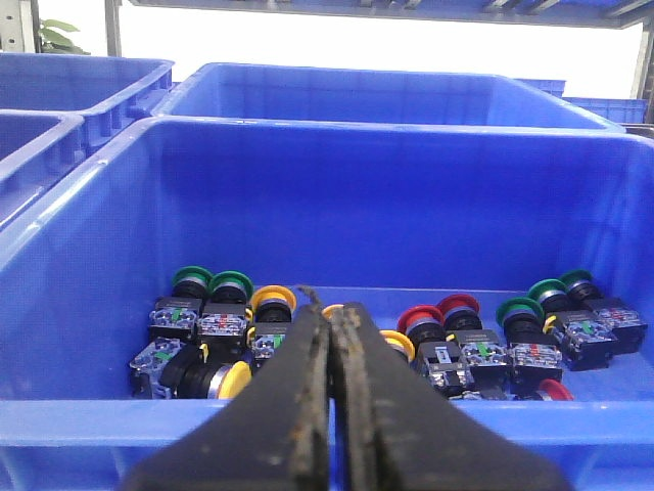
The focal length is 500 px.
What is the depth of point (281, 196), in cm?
43.5
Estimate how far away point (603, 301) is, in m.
0.431
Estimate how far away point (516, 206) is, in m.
0.451
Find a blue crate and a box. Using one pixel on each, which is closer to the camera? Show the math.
Blue crate: at (223, 89), depth ≈ 69.9 cm
Box: at (389, 217), depth ≈ 44.9 cm
Compare the depths: 44.9 < 69.9
Answer: box
